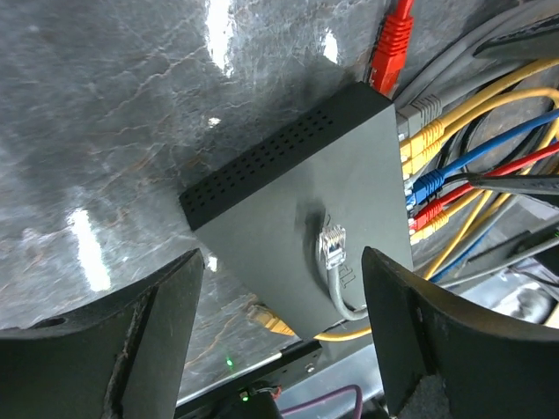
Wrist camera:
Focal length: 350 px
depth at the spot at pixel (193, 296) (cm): 13
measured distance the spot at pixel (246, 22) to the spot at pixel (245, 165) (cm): 6
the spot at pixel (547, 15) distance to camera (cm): 20
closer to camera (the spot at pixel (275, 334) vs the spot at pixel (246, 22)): spot at pixel (246, 22)
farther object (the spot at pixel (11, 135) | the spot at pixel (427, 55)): spot at pixel (427, 55)
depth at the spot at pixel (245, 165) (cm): 15
